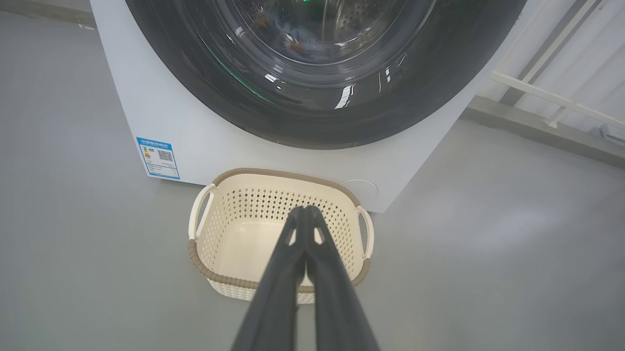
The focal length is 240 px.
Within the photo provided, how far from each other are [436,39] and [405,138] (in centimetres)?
18.2

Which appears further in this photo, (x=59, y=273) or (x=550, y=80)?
(x=550, y=80)

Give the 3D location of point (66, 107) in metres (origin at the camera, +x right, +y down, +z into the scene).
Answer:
(-0.688, -0.181, 0.630)

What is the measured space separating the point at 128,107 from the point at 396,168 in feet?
1.680

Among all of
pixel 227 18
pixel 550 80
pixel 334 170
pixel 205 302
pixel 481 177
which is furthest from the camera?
pixel 550 80

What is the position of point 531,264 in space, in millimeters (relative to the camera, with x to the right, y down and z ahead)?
(601, 257, 627)

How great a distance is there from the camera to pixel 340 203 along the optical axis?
48.9 cm

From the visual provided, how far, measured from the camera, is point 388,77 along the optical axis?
33.6cm

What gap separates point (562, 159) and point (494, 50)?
136.6 centimetres

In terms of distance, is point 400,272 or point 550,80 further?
point 550,80

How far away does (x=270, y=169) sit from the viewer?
0.464 m

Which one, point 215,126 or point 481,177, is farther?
point 481,177

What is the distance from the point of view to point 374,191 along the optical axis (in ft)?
1.806

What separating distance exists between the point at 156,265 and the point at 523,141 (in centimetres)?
164.4

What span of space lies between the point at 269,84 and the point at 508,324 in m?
0.680

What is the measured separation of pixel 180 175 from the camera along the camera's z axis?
1.681ft

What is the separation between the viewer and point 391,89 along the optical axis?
0.339m

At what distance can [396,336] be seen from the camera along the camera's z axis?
42.6 cm

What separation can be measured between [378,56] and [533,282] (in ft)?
2.290

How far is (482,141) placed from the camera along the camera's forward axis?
1101 millimetres

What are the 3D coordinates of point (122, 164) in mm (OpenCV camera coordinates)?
(-452, -17, 554)

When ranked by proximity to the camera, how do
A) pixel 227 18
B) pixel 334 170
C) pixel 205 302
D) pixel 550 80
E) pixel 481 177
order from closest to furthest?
pixel 227 18 → pixel 205 302 → pixel 334 170 → pixel 481 177 → pixel 550 80

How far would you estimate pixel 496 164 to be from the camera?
0.981m
